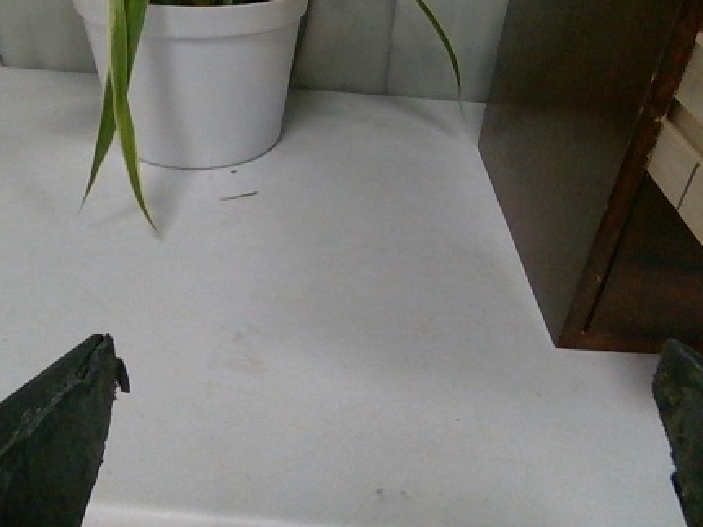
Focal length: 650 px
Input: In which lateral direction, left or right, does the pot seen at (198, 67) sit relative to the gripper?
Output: left
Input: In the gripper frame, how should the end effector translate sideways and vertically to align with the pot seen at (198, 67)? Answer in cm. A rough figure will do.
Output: left 9 centimetres, down 5 centimetres
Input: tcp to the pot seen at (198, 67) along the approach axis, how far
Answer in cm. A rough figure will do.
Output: roughly 37 centimetres
